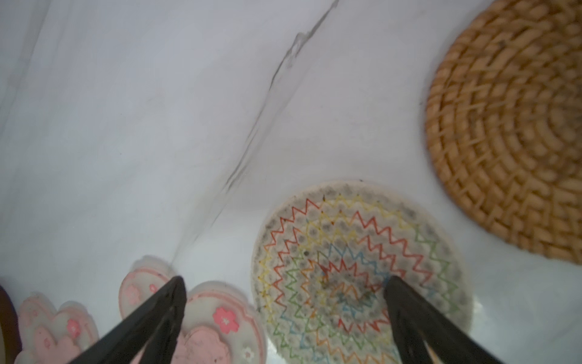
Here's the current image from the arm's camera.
the rattan coaster at (510,132) observed depth ... 8 cm
more distant: the zigzag-stitched woven coaster at (362,271) or pixel (212,268) ... Pixel (212,268)
camera-nearest of pixel (249,275) and pixel (102,177) ... Pixel (249,275)
